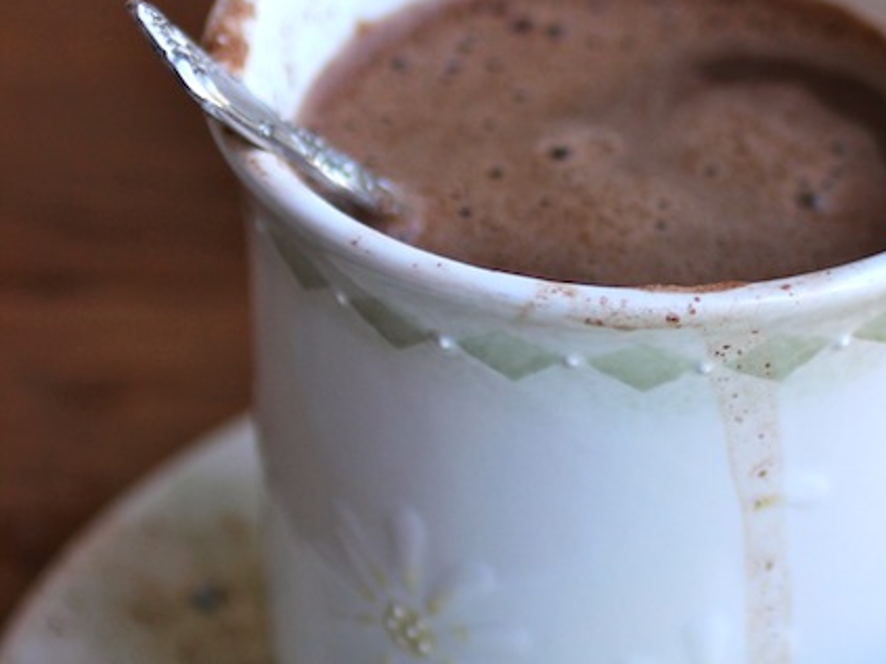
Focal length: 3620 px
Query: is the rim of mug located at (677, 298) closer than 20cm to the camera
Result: No
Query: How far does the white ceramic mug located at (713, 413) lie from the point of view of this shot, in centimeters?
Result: 33.4cm, roughly.
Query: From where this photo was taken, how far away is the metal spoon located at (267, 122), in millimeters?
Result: The camera is 341mm from the metal spoon located at (267, 122).
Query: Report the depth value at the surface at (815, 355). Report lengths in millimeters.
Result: 334mm from the camera.
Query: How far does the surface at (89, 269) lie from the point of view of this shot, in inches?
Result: 18.0in or so.
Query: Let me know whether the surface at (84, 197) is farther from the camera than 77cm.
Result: No
